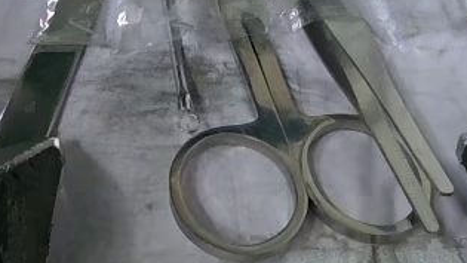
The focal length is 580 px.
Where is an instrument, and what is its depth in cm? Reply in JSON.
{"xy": [282, 132], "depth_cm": 10.3}
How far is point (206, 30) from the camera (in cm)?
12.1
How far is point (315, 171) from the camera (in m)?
0.098
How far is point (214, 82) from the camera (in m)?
0.112
